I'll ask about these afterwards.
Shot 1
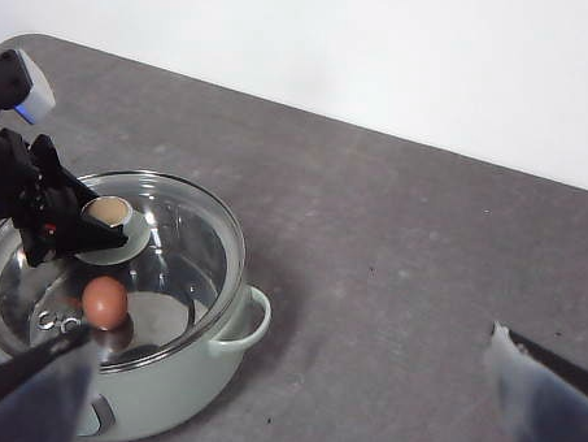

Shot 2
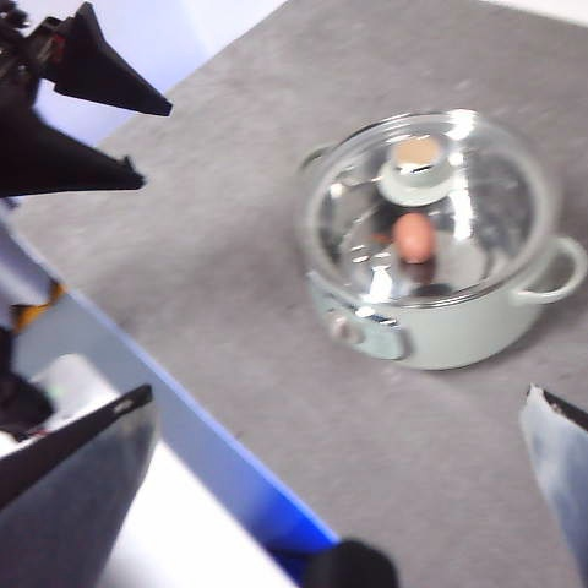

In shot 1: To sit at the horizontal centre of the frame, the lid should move right.
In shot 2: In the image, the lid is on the right.
